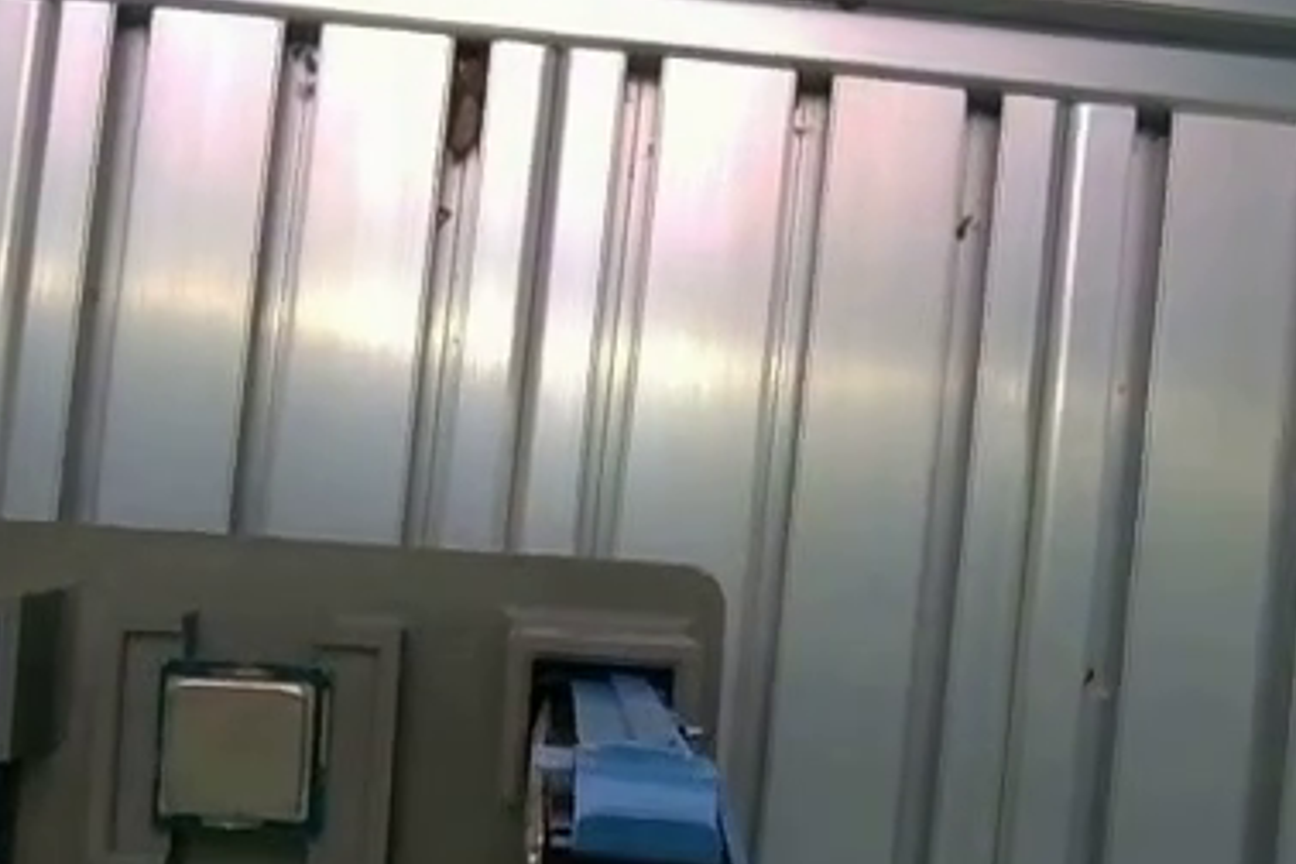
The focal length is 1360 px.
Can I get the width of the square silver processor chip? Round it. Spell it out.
Three centimetres
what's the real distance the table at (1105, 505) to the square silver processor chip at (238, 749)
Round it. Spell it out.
Twenty centimetres
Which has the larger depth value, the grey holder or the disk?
The grey holder
